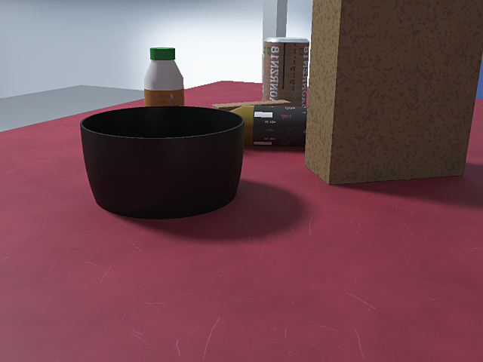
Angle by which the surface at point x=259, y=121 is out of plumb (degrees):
26
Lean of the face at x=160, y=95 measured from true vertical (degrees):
0
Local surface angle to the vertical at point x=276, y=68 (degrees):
0
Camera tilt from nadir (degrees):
72
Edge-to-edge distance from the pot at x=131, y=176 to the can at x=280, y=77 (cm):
25.2
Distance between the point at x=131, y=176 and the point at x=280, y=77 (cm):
39.1
